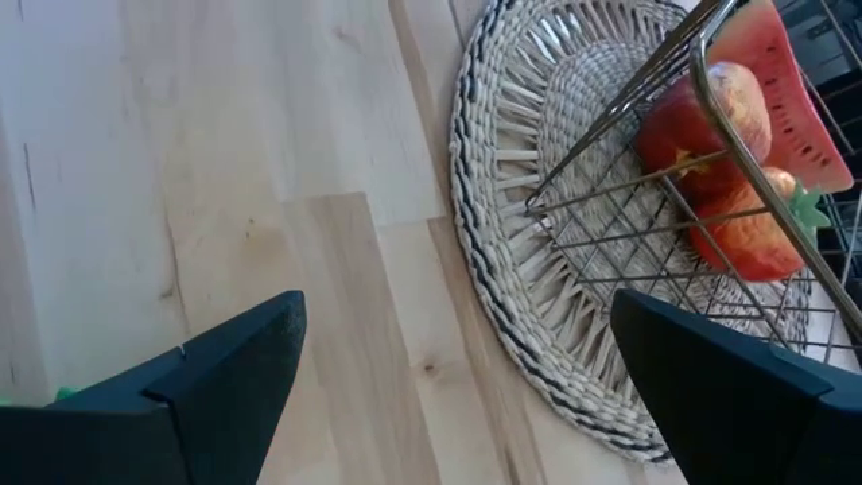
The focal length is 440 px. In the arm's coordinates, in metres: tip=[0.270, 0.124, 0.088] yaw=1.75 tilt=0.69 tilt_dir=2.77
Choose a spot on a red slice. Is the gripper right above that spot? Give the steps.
Red slice: at (752, 45)
Where the gripper would land: (363, 326)
Gap right in the image: about 0.240 m
Gap up in the image: about 0.181 m
Image right, in the arm's axes = (cos(yaw), sin(yaw)) = (cos(1.75), sin(1.75)) = (-0.178, 0.984)
Image up, in the arm's axes = (-sin(yaw), cos(yaw)) = (-0.984, -0.178)
Move = gap right * image right + gap up * image up = 0.240 * (-0.178, 0.984) + 0.181 * (-0.984, -0.178) = (-0.221, 0.204) m
New position = tip + move = (0.270, 0.124) + (-0.221, 0.204) = (0.049, 0.328) m
Distance to move = sqrt((-0.221)^2 + 0.204^2) = 0.301 m
Lined up (within 0.02 m)? 0.301 >= 0.02, so no
